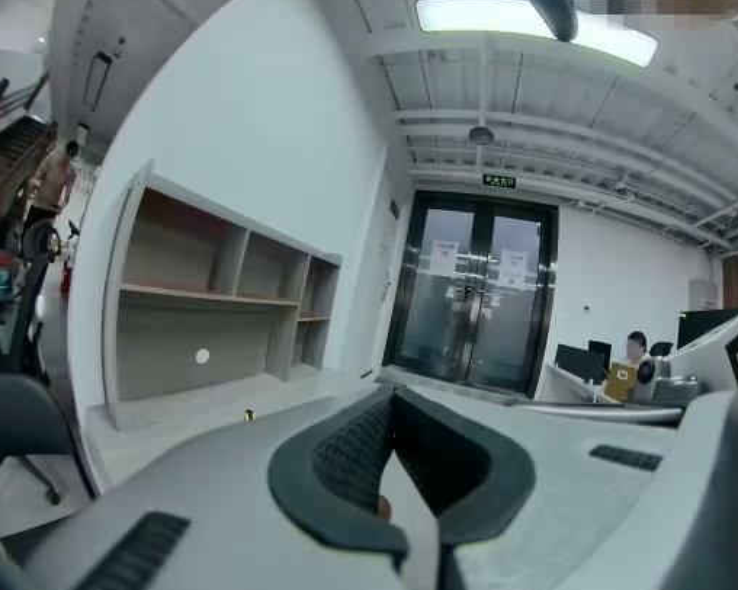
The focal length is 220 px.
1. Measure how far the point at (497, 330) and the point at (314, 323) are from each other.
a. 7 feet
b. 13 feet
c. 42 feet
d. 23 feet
a. 7 feet
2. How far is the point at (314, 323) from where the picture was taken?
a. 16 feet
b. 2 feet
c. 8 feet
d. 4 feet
d. 4 feet
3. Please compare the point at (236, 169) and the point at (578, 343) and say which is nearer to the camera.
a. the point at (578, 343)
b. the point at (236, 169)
b. the point at (236, 169)
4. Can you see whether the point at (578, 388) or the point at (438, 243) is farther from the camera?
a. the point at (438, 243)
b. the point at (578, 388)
a. the point at (438, 243)
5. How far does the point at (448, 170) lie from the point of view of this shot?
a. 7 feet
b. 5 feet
a. 7 feet
